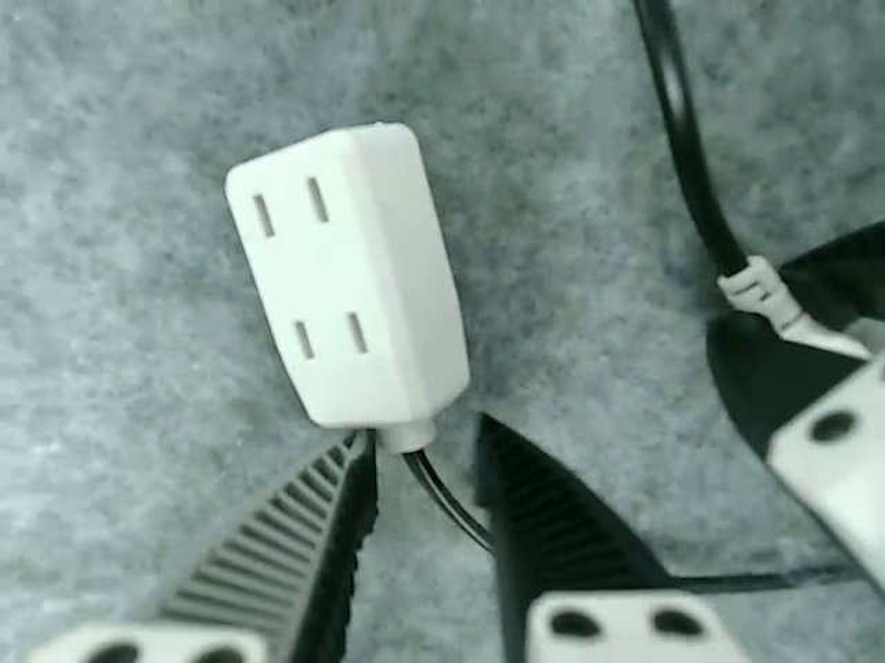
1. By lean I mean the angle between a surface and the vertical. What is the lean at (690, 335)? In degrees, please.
90
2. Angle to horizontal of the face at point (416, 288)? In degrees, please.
42
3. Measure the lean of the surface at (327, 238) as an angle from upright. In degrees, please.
58
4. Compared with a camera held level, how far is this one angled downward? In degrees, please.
77
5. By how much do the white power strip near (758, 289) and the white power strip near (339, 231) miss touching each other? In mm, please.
53
